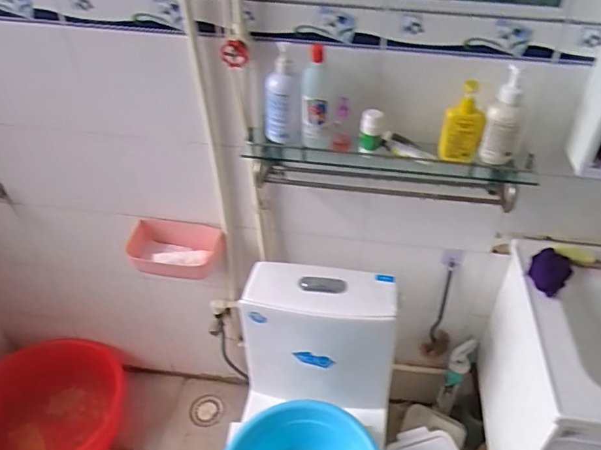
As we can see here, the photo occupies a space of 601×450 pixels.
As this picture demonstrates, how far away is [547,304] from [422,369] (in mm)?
685

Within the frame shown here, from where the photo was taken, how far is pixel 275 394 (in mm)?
1315

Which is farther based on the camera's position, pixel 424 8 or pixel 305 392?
pixel 305 392

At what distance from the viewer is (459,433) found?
1.425m

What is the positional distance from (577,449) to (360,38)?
90.5 centimetres

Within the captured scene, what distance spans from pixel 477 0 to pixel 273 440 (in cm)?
102.9

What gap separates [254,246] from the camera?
132.1 centimetres

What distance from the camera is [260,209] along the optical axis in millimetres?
1217

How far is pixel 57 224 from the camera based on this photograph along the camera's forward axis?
1407 millimetres

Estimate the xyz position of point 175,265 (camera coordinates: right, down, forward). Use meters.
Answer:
(-0.317, 0.104, 1.236)

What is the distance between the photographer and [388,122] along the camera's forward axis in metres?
0.964

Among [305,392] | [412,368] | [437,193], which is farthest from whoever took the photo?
[412,368]

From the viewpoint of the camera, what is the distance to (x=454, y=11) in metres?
0.843

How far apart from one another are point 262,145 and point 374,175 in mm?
259

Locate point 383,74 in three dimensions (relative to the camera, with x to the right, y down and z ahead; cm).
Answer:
(15.6, -28.3, 88.0)

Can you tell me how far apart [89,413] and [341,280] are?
3.805 feet

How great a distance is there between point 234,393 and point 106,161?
3.318 ft

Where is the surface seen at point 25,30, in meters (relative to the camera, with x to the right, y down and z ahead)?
(-0.549, -0.392, 0.998)

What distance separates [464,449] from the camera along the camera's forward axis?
5.035ft

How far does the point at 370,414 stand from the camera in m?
1.286

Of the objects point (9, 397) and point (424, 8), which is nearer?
point (424, 8)

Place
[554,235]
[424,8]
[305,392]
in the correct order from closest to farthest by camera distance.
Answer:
[424,8]
[554,235]
[305,392]

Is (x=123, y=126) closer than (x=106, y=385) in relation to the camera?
Yes
